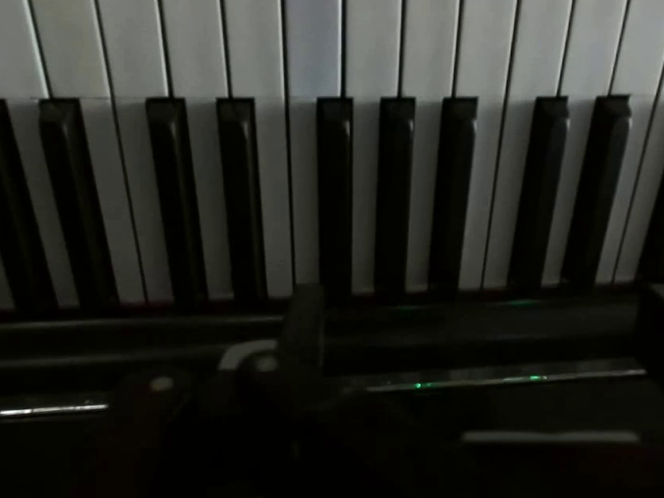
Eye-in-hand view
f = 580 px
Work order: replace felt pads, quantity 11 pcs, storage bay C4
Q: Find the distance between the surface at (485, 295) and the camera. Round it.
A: The camera is 29 cm from the surface at (485, 295).
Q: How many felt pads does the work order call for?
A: 11 pcs
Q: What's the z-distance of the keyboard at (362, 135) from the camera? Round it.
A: I'd estimate 25 cm.
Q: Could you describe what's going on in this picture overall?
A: The view is a dim close-up of a piano-style keyboard, with white and black keys filling the upper part. Below the keys is a dark, shiny surface with a few small green glints, and the dark shape of what looks like the gripper reaches in from the bottom.
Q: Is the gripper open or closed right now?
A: It's too dark to tell
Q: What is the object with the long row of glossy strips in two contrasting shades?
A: A piano-style keyboard
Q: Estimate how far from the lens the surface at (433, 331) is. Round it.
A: Its depth is about 28 cm.
